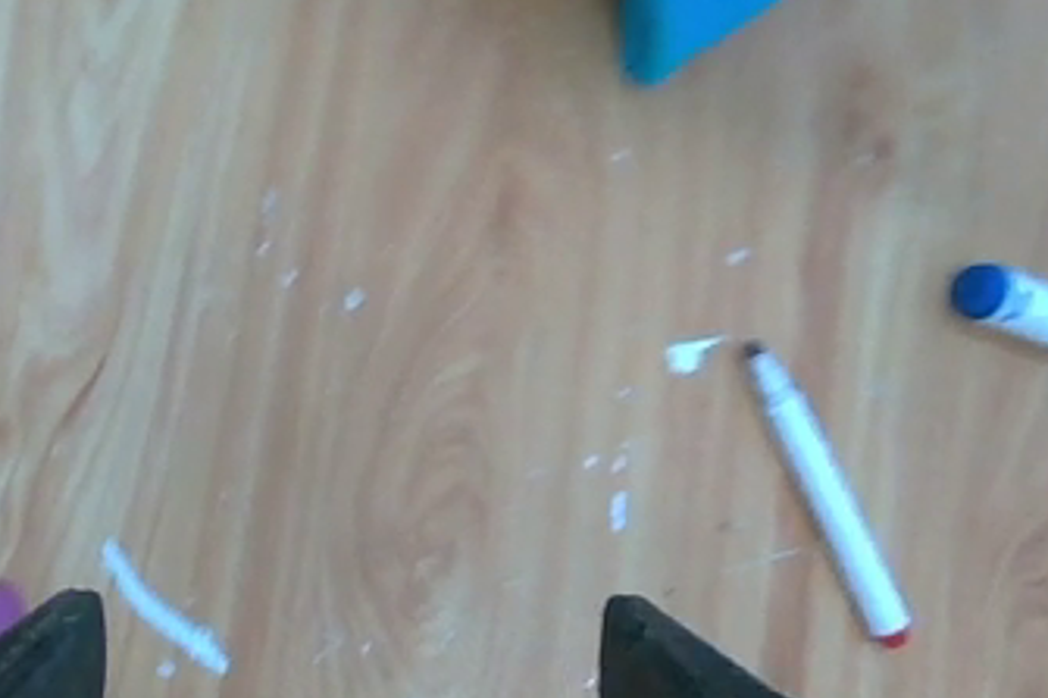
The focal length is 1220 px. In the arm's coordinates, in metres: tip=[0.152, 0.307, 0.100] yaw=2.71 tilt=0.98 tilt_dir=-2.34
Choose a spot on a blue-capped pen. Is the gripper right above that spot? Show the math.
Blue-capped pen: at (999, 295)
Where the gripper would land: (117, 574)
Gap right in the picture ≈ 0.224 m
Gap up in the picture ≈ 0.066 m
Picture right, in the arm's axes = (cos(yaw), sin(yaw)) = (cos(2.71), sin(2.71)) = (-0.908, 0.418)
Picture up, in the arm's axes = (-sin(yaw), cos(yaw)) = (-0.418, -0.908)
Move = gap right * picture right + gap up * picture up = 0.224 * (-0.908, 0.418) + 0.066 * (-0.418, -0.908) = (-0.231, 0.034) m
New position = tip + move = (0.152, 0.307) + (-0.231, 0.034) = (-0.079, 0.341) m
Distance to move = sqrt((-0.231)^2 + 0.034^2) = 0.233 m
Lined up (within 0.02 m)? 0.233 >= 0.02, so no
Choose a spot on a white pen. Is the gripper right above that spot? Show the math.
White pen: at (864, 574)
Where the gripper would land: (117, 574)
Gap right in the picture ≈ 0.182 m
Gap up in the picture ≈ -0.004 m
Picture right, in the arm's axes = (cos(yaw), sin(yaw)) = (cos(2.71), sin(2.71)) = (-0.908, 0.418)
Picture up, in the arm's axes = (-sin(yaw), cos(yaw)) = (-0.418, -0.908)
Move = gap right * picture right + gap up * picture up = 0.182 * (-0.908, 0.418) + (-0.004) * (-0.418, -0.908) = (-0.164, 0.080) m
New position = tip + move = (0.152, 0.307) + (-0.164, 0.080) = (-0.012, 0.387) m
Distance to move = sqrt((-0.164)^2 + 0.080^2) = 0.182 m
Lined up (within 0.02 m)? 0.182 >= 0.02, so no
